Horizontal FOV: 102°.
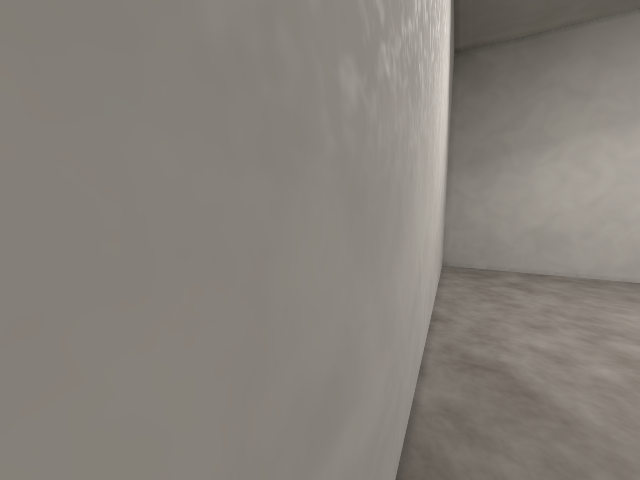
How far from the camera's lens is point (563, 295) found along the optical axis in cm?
276.2

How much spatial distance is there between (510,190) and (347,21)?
434.0cm

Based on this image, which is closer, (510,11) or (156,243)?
(156,243)

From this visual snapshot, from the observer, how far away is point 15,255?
8.7 cm

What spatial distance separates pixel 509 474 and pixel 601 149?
4168mm

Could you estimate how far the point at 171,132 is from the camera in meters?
0.13

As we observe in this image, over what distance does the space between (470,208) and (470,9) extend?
2445mm

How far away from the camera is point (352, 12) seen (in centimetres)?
33.4

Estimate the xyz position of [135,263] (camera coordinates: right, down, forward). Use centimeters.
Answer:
(-8.6, 1.1, 12.1)

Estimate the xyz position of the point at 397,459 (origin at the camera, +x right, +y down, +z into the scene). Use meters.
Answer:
(0.272, 0.770, 0.910)

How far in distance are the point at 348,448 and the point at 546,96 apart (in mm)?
4756

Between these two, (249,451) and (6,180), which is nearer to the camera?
(6,180)

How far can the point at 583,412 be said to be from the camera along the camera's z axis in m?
1.18

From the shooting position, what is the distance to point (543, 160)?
11.494 ft

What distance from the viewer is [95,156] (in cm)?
10.5

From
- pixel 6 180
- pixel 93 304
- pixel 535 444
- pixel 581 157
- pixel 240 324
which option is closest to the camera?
pixel 6 180

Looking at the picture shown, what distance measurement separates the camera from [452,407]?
47.68 inches

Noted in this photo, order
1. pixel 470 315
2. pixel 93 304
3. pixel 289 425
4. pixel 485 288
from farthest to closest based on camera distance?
1. pixel 485 288
2. pixel 470 315
3. pixel 289 425
4. pixel 93 304

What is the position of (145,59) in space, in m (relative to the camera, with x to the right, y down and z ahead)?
(-0.081, -0.083, 0.120)

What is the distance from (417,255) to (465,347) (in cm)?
105.8

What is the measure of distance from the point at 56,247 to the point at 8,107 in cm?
4.8

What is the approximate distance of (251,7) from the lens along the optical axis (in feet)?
0.58

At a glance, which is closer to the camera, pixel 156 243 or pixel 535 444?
pixel 156 243
